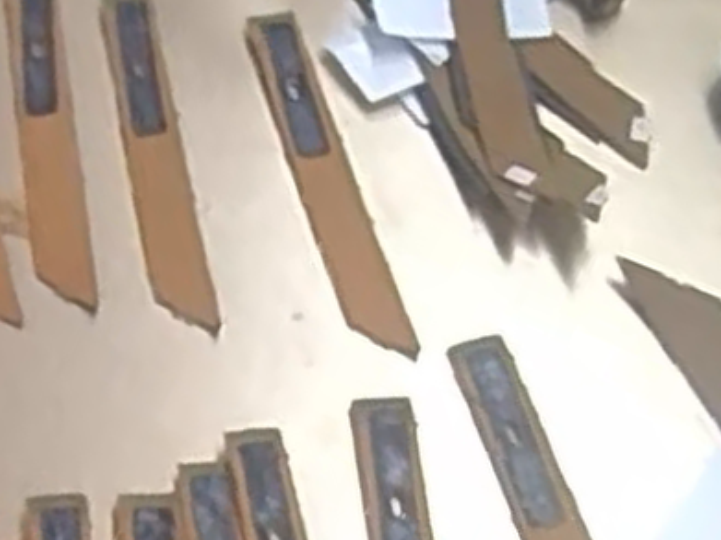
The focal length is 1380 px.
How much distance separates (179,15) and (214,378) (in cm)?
13.1

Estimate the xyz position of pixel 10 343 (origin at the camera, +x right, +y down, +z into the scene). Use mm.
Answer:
(-97, 20, 375)

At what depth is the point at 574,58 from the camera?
0.442m

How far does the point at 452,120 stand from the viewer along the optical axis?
423 mm

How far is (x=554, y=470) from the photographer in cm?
36.3

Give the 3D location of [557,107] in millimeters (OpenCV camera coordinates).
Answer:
(59, -48, 430)

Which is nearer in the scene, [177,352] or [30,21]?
[177,352]

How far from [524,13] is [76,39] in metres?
0.141

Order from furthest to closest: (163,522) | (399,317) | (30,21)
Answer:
(30,21) > (399,317) > (163,522)

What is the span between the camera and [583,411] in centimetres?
37.5

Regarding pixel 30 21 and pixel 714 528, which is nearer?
pixel 714 528

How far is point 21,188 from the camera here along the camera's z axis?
15.87 inches

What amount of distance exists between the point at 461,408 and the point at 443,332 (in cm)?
2.3

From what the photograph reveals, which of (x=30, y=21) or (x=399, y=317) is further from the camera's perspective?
(x=30, y=21)

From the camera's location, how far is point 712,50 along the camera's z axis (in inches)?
17.66

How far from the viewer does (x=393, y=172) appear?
41.6cm

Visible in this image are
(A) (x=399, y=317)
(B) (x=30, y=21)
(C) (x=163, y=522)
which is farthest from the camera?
(B) (x=30, y=21)

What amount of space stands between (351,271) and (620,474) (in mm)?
93

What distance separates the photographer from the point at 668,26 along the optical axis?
45.8 centimetres

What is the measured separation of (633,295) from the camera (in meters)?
0.397

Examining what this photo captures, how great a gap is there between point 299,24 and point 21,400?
0.515ft

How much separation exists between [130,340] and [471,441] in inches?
3.84

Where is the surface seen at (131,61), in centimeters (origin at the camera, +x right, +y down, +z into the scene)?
(-7.1, -6.4, 43.1)
